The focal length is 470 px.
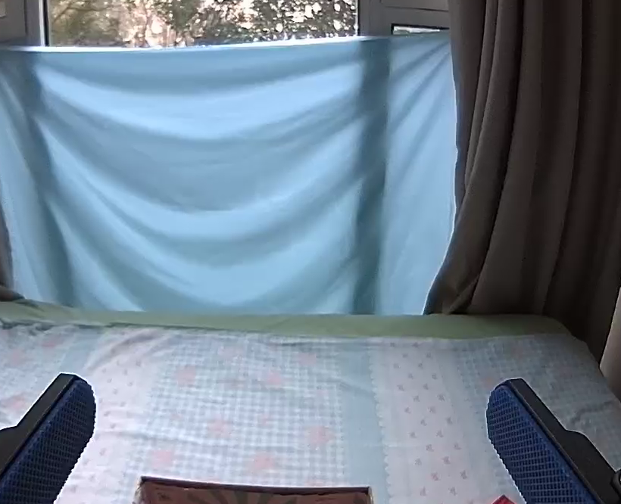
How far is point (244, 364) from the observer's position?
0.92 meters

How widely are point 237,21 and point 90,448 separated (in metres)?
0.99

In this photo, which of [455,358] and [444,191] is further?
[444,191]

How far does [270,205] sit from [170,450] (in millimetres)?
673

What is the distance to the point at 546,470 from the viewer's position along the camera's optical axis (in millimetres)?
84

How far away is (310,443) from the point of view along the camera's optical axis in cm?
74.0

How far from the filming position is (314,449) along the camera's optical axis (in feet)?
2.39

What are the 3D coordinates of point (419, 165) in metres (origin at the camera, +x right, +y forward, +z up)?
(0.276, 1.141, 0.218)

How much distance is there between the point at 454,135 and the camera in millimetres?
1104

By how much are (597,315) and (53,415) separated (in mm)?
1219

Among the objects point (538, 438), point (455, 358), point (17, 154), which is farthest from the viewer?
point (17, 154)

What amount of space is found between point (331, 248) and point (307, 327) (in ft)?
0.92

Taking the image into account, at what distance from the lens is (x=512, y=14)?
0.76 meters

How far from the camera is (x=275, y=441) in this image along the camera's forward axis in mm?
743

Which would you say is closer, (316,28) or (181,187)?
(316,28)

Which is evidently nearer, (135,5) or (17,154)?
(135,5)

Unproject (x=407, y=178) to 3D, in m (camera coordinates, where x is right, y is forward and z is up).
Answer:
(0.245, 1.157, 0.187)

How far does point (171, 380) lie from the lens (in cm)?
87.3

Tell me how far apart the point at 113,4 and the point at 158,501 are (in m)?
1.13

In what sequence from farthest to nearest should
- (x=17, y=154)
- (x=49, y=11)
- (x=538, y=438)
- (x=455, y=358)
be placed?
(x=17, y=154)
(x=49, y=11)
(x=455, y=358)
(x=538, y=438)

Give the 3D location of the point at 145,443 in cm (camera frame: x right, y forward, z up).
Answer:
(-28.4, 72.3, -33.2)

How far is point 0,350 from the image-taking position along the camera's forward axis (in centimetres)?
90.4

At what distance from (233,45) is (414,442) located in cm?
94.2
